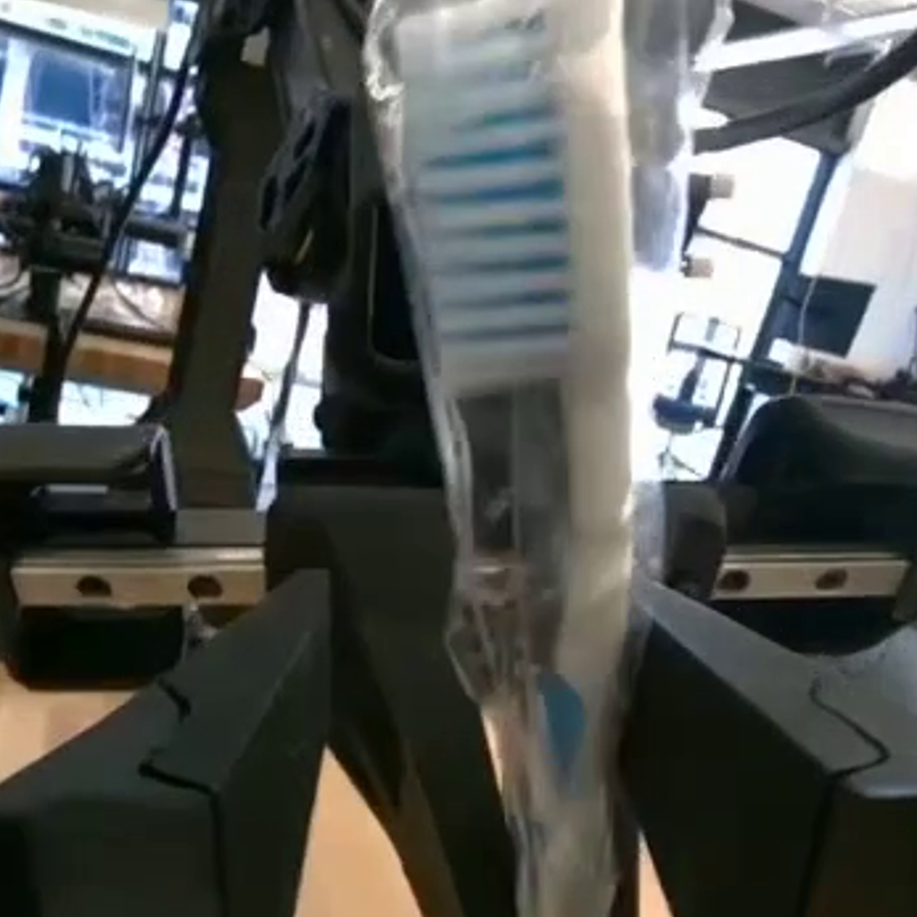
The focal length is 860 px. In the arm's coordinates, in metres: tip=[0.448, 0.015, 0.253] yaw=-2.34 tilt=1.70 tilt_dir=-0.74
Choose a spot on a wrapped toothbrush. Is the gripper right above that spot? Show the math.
Wrapped toothbrush: at (545, 342)
Spot straight below the gripper: (436, 773)
Gap right in the picture ~ -0.002 m
Gap up in the picture ~ -0.015 m (measured in the arm's xy plane; from this camera angle, the point appears above the landing spot)
Picture right, in the arm's axes = (cos(yaw), sin(yaw)) = (cos(-2.34), sin(-2.34)) = (-0.696, -0.718)
Picture up, in the arm's axes = (-sin(yaw), cos(yaw)) = (0.718, -0.696)
Move = gap right * picture right + gap up * picture up = -0.002 * (-0.696, -0.718) + (-0.015) * (0.718, -0.696) = (-0.009, 0.012) m
New position = tip + move = (0.448, 0.015) + (-0.009, 0.012) = (0.439, 0.027) m
Distance to move = sqrt((-0.009)**2 + 0.012**2) = 0.015 m
Lined up (within 0.02 m)? 0.015 < 0.02, so yes
